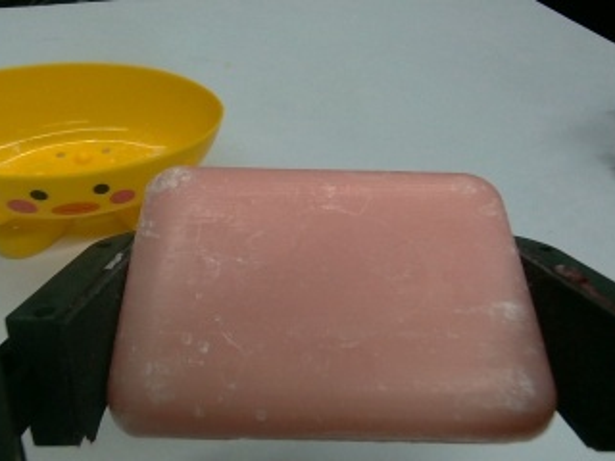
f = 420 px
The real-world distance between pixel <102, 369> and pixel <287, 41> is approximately 333 mm.
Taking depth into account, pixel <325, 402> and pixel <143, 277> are 39 mm apart.
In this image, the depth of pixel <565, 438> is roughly 175 mm.
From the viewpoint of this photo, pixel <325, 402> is 67 mm away.
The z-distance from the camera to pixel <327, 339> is 72 mm.
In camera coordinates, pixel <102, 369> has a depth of 71 mm.
